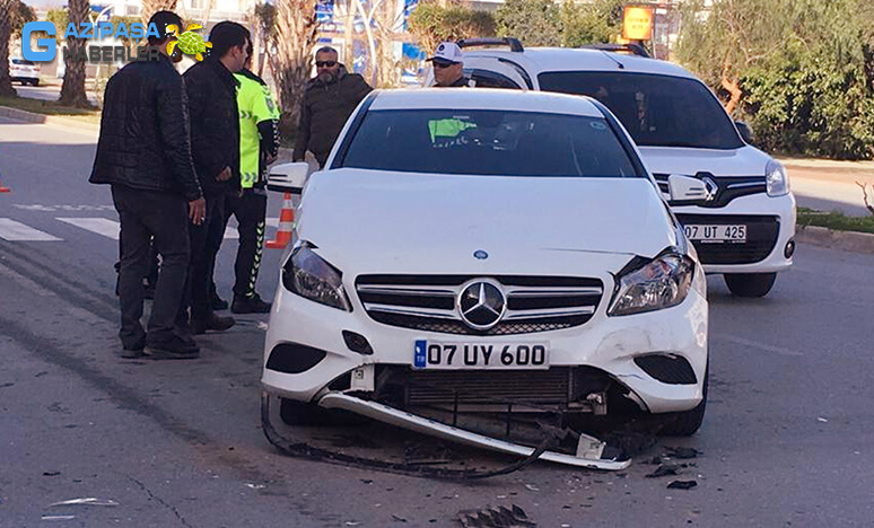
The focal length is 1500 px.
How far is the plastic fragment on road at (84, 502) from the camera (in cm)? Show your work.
Opposite edges: (50, 503), (118, 503)
Actual span ~ 24.5 cm
Span in pixels = 118 - 50 = 68 px
Depth = focal length * actual span / span in pixels = 1500 * 24.5 / 68 = 540.4 cm
